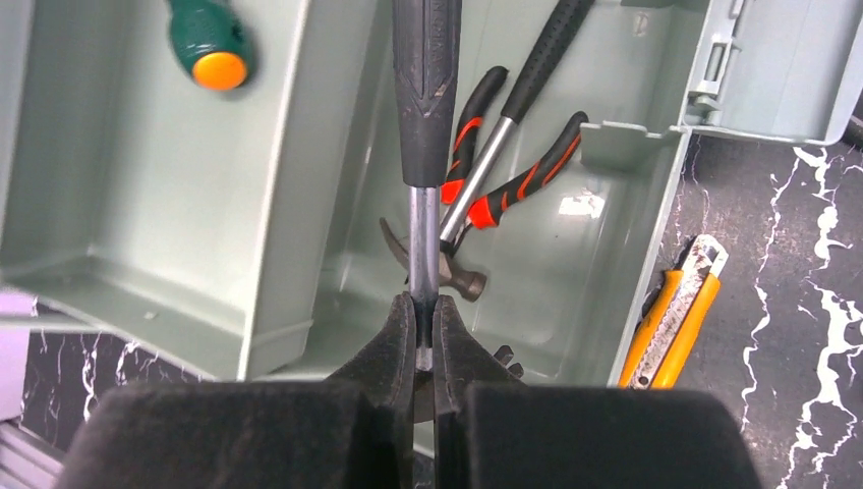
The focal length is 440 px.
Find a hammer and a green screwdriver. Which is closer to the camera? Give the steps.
Hammer: at (465, 280), depth: about 28.9 cm
Green screwdriver: at (211, 45), depth: about 19.2 cm
Compare the depths: 19.2 < 28.9
Closer to the camera: green screwdriver
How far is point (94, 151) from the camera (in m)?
0.244
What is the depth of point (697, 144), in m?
0.263
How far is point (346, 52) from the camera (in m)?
0.188
